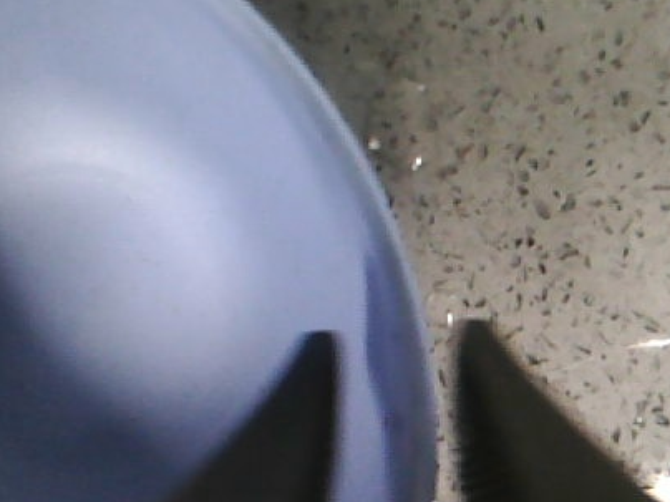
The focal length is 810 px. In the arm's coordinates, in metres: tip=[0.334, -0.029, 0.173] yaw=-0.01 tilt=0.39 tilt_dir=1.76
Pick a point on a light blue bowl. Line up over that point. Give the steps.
Light blue bowl: at (120, 196)
Going straight down, the gripper lands at: (405, 386)
Gap right in the image ≈ -0.057 m
Gap up in the image ≈ 0.029 m
Image right, in the arm's axes = (cos(yaw), sin(yaw)) = (cos(-0.01), sin(-0.01)) = (1.000, -0.010)
Image up, in the arm's axes = (-sin(yaw), cos(yaw)) = (0.010, 1.000)
Move = gap right · image right + gap up · image up = -0.057 · (1.000, -0.010) + 0.029 · (0.010, 1.000) = (-0.057, 0.030) m
Goal = tip + move = (0.334, -0.029) + (-0.057, 0.030) = (0.277, 0.001) m
Length of the move = √((-0.057)² + 0.030²) = 0.064 m
Lined up before moving (within 0.02 m)? 0.064 ≥ 0.02, so no
